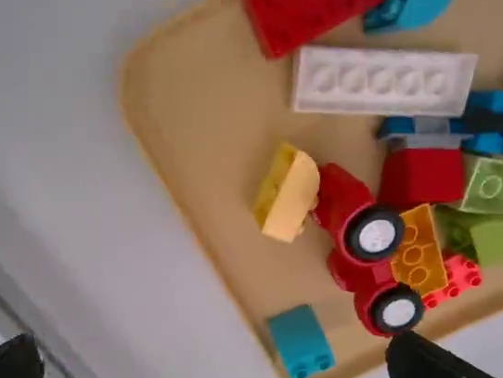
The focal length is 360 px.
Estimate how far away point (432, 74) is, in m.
0.198
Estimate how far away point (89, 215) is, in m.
0.225
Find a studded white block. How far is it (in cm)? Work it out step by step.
Position in the image: (382, 82)
Edges: (293, 78), (470, 86)
Apparent size = √((470 − 293)² + (86 − 78)²) = 177 px
Physical size ≈ 10.1 cm
Distance = focal length × physical size ÷ apparent size = 360 × 10.1 ÷ 177 = 20.5 cm
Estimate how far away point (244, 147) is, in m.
0.216
